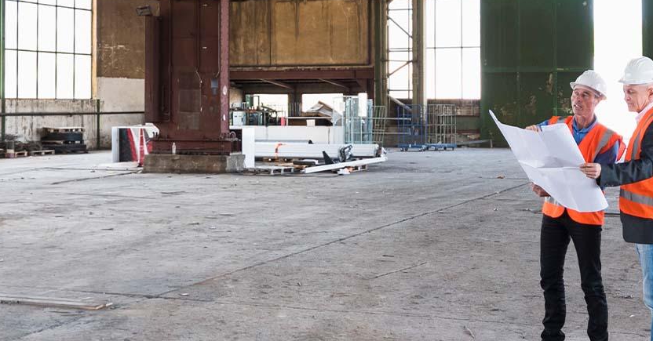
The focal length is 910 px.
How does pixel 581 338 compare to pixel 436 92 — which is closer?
pixel 581 338

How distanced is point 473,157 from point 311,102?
1295cm

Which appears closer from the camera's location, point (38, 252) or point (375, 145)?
point (38, 252)

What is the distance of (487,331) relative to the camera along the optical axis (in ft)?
19.6

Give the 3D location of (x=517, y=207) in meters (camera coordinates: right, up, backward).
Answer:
(2.96, -0.57, -13.90)

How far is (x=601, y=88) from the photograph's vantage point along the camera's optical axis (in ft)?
16.6

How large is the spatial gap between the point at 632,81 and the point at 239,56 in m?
36.0

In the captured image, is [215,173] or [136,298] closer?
[136,298]

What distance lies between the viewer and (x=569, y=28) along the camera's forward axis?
3483 cm

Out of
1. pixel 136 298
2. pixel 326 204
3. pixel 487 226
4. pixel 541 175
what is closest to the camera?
pixel 541 175

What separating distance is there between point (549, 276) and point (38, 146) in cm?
2840

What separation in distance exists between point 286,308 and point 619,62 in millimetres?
30629

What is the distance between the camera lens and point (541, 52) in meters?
35.5

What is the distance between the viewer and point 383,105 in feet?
119

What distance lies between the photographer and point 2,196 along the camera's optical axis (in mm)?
16277

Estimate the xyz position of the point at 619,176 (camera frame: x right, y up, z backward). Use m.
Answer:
(1.46, -0.03, -4.45)

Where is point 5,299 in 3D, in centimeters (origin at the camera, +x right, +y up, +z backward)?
(-247, -100, -707)

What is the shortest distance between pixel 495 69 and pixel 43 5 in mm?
17141

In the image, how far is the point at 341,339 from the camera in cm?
582

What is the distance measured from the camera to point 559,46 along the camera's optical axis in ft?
115

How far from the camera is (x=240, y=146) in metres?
23.0

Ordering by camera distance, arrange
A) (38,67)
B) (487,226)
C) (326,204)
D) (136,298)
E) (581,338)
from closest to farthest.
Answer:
(581,338) < (136,298) < (487,226) < (326,204) < (38,67)

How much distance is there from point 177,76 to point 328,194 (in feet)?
25.6
